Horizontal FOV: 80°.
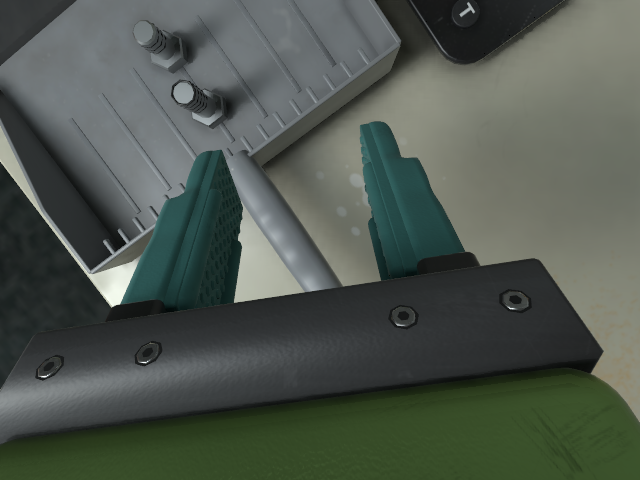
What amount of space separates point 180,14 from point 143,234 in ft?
0.521

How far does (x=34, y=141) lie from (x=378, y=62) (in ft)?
0.830

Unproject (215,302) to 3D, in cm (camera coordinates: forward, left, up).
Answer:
(11.0, 3.0, -1.8)

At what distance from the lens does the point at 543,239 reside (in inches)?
11.03

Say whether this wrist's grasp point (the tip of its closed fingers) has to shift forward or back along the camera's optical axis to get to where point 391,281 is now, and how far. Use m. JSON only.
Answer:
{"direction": "back", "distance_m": 0.082}

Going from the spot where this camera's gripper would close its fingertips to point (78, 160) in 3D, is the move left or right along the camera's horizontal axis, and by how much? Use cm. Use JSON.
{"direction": "left", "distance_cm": 17.3}

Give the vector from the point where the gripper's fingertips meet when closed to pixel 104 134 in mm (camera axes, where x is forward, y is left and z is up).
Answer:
(134, 151, 50)

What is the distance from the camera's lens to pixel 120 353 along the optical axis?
0.216ft

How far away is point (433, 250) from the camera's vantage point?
85mm

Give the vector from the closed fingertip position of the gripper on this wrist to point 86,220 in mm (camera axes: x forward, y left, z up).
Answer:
(128, 161, -14)

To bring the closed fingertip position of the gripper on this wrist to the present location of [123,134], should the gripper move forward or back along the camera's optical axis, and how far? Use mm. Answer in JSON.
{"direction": "forward", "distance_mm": 133}

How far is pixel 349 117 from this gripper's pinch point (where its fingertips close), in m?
0.144

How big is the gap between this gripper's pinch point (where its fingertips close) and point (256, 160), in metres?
0.114

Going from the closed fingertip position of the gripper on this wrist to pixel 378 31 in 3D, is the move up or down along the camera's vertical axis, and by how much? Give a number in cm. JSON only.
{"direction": "up", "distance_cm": 10.3}

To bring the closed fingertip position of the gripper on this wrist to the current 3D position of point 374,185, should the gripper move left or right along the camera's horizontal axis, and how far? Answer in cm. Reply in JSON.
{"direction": "right", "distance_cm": 2.5}

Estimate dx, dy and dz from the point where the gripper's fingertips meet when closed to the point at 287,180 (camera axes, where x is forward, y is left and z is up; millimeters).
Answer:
(134, 15, 16)

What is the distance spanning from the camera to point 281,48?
0.889ft

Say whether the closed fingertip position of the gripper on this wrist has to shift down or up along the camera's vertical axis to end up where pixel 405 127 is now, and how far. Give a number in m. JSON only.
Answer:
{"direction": "up", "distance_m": 0.053}

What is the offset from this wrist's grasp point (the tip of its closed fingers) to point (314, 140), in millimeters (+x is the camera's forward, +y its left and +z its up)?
(130, -5, 45)
